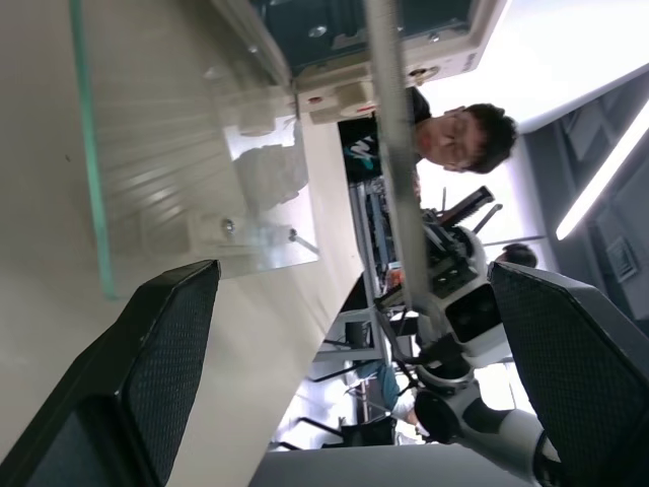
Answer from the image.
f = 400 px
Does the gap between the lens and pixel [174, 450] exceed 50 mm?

Yes.

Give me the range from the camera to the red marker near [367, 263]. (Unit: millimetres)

I can't find the red marker in this picture.

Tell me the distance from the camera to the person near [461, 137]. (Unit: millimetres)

986 mm.

